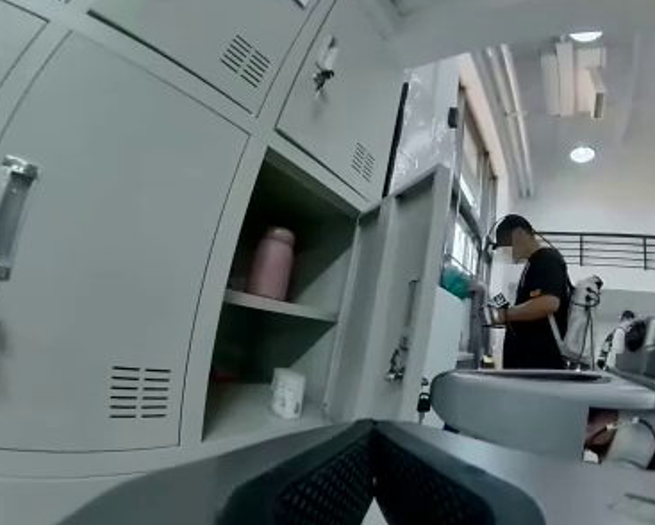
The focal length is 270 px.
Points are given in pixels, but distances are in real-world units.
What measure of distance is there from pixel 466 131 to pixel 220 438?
5.020 meters

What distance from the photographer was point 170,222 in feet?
0.985

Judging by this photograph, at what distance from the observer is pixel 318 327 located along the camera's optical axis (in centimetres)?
61.7

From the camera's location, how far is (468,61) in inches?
128.84

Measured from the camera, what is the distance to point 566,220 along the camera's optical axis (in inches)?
184.32

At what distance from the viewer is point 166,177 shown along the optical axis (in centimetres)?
29.6

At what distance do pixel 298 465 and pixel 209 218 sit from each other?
324mm

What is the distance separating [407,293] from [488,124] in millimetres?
5494

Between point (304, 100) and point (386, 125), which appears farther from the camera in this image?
point (386, 125)

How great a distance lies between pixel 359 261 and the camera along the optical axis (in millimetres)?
541

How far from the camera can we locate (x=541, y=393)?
0.243ft

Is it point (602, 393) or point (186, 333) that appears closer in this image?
point (602, 393)

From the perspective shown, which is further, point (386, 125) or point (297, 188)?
point (386, 125)

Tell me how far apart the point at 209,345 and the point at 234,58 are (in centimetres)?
39.5

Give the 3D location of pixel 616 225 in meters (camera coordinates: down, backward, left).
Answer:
(-0.985, -3.742, -5.953)

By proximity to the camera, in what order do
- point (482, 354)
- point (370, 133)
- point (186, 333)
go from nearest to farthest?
point (186, 333) < point (370, 133) < point (482, 354)

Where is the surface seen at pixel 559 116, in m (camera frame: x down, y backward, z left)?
(-3.106, -3.903, -4.441)

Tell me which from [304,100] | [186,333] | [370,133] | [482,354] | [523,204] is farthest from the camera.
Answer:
[523,204]

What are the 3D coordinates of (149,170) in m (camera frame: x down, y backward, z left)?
(-0.105, -0.281, 0.201)

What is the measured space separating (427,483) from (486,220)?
5.929 meters

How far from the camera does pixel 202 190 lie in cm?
32.7

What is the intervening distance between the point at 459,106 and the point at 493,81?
1.015m

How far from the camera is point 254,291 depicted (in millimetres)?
491
